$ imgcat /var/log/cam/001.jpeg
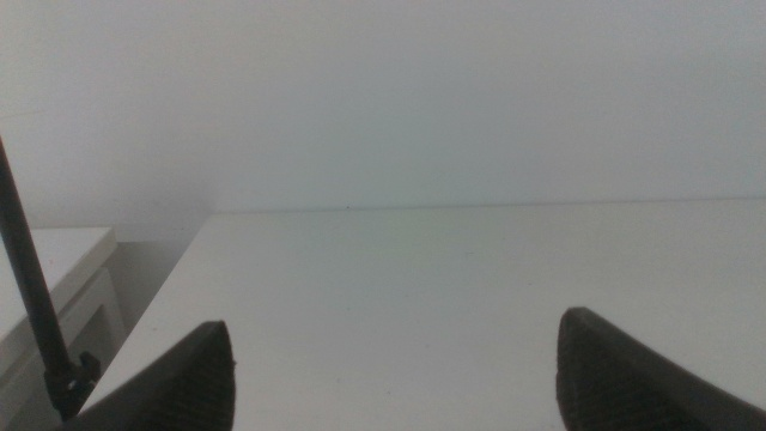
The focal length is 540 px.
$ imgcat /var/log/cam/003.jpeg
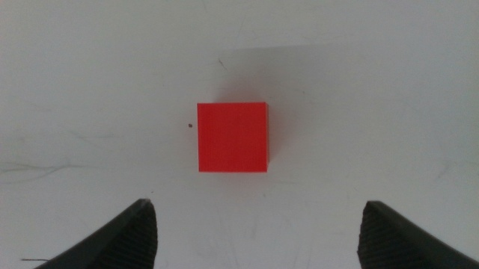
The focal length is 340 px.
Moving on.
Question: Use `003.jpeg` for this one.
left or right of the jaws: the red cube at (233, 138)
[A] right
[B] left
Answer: B

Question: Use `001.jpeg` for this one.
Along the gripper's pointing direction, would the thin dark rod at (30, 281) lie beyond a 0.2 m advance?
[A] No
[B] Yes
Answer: B

